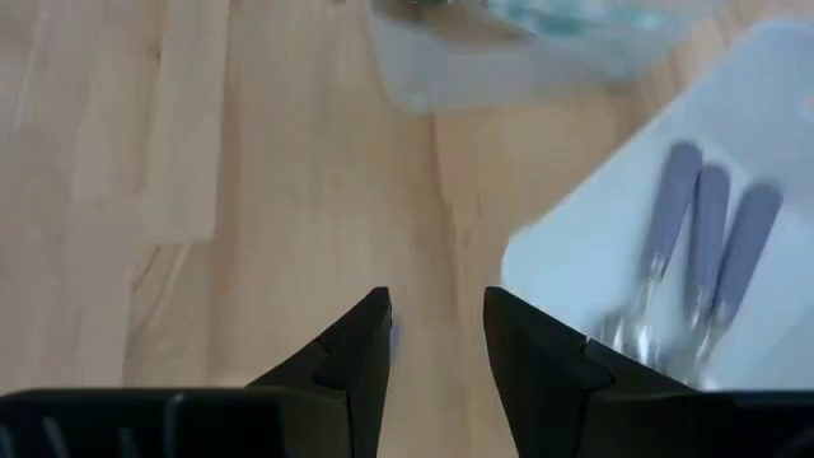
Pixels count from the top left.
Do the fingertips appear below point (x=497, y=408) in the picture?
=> no
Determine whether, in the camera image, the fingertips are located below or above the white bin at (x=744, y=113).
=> below
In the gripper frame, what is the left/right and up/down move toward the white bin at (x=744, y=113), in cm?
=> 18.8 cm right and 3.6 cm up
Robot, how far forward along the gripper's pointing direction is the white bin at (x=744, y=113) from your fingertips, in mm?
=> approximately 153 mm
